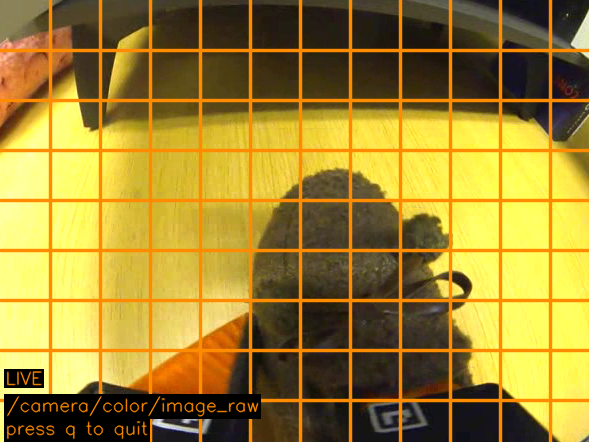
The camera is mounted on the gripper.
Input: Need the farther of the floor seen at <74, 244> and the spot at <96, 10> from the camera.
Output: floor seen at <74, 244>
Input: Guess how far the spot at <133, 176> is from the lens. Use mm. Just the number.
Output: 190
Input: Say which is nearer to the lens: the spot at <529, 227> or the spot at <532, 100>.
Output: spot at <529, 227>
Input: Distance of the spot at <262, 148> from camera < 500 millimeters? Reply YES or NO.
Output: YES
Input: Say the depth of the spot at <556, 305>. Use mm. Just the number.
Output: 174
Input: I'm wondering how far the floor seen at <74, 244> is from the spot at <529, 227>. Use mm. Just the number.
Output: 325
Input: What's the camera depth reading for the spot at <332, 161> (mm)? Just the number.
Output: 216
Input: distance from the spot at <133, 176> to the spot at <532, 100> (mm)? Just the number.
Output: 398
